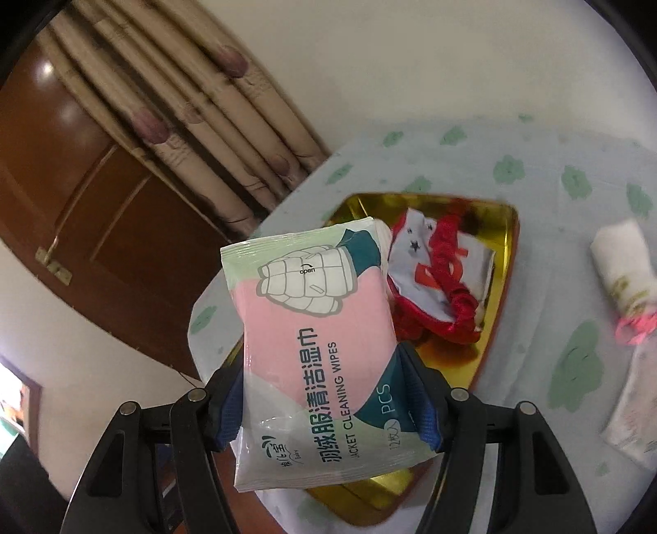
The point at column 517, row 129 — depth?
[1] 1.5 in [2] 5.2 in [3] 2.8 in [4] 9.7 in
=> [4] 9.7 in
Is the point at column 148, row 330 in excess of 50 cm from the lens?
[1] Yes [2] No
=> [1] Yes
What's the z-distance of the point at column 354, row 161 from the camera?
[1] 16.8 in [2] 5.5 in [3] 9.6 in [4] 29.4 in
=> [1] 16.8 in
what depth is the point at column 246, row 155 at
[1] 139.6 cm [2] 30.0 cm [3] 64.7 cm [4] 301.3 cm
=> [3] 64.7 cm
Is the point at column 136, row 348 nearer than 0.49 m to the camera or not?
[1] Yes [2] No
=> [2] No
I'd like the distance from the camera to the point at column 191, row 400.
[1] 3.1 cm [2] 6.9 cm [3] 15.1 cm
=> [2] 6.9 cm
